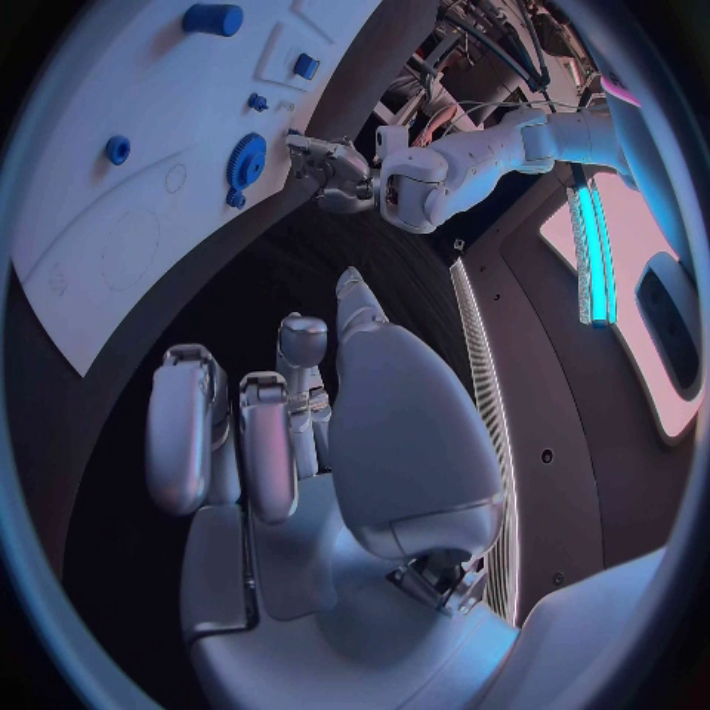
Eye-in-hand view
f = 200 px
- If you stretched a string from the gear at x=247, y=156 straight to pixel x=184, y=228, how long would it be in cm? Digits only.
= 9.8
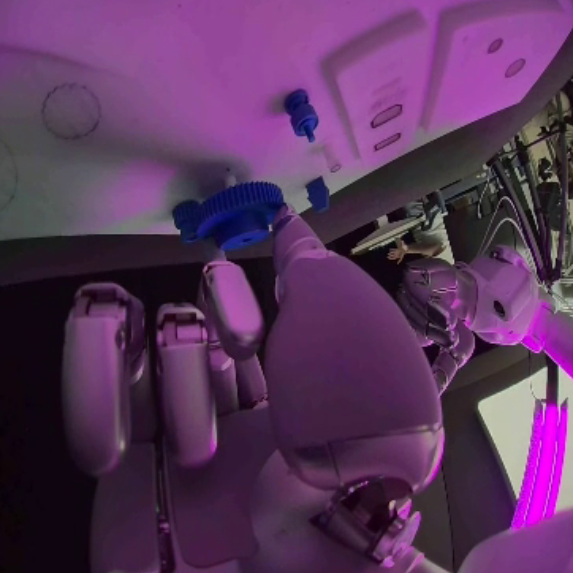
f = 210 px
- If you stretched a string from pixel x=394, y=189 straight to pixel x=388, y=223, how long would it be in cm? Digits only.
= 125.0
